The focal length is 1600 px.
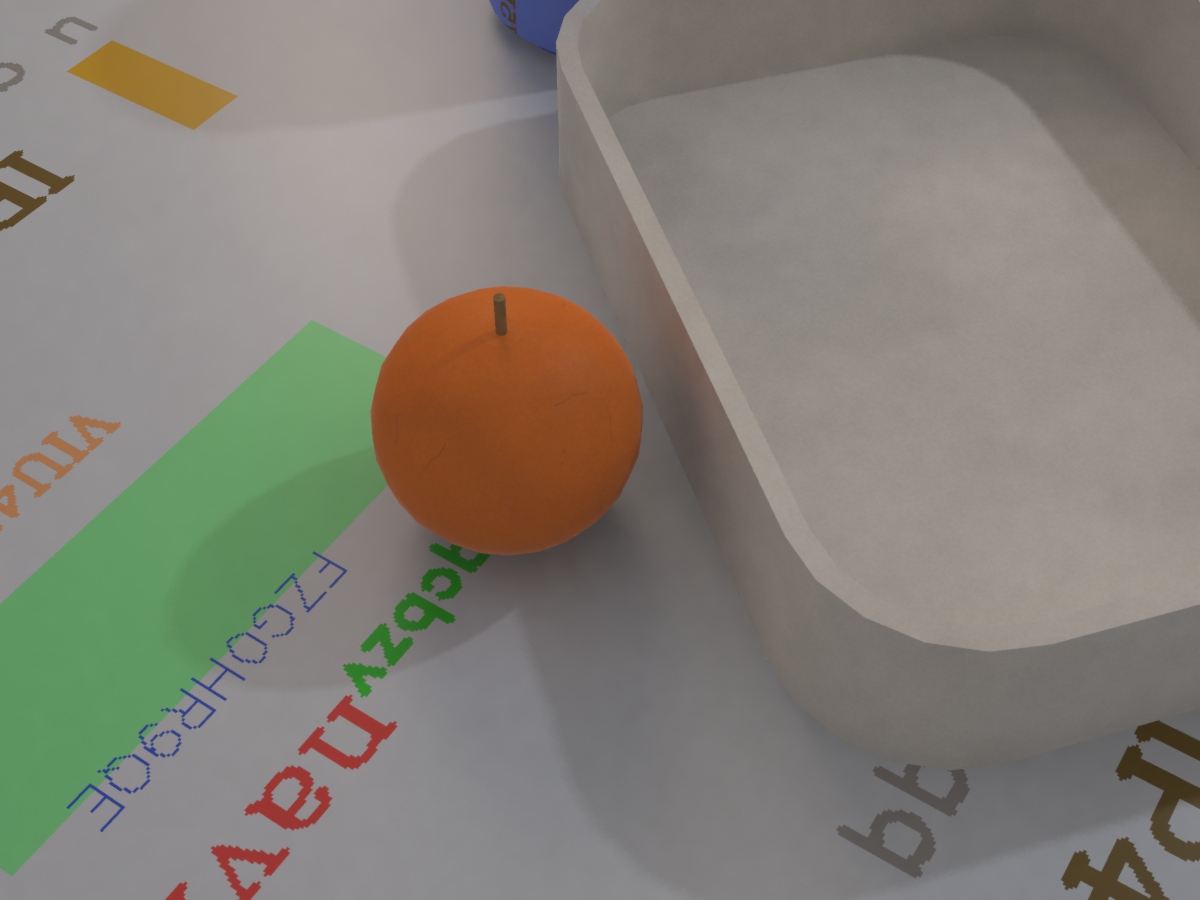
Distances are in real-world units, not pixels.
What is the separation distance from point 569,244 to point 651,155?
0.04 metres

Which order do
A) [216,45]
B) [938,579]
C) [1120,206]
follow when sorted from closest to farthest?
[938,579], [1120,206], [216,45]

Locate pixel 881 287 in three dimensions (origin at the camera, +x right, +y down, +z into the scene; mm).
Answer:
(75, -44, 428)

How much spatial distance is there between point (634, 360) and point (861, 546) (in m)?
0.08

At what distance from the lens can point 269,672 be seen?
0.35m

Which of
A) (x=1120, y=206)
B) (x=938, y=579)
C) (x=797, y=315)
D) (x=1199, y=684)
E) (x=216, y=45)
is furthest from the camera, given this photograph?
(x=216, y=45)

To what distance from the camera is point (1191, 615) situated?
1.024 ft

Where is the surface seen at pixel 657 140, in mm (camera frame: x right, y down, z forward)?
(17, -91, 469)

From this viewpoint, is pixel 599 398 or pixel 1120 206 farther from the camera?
pixel 1120 206

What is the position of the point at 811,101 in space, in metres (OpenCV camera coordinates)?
(0.064, -0.105, 0.481)

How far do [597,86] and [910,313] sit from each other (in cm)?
11.5

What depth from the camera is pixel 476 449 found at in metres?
0.33

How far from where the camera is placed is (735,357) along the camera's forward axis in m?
0.41

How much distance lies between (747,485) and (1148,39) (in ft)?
0.74

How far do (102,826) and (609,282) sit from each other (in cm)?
18.7

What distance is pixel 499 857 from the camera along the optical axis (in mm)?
324

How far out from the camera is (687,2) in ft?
1.51

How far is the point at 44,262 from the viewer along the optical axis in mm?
440

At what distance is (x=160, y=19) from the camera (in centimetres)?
51.4

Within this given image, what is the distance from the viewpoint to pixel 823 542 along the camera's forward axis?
1.221 feet

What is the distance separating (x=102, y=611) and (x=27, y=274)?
120 mm

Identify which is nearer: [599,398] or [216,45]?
[599,398]
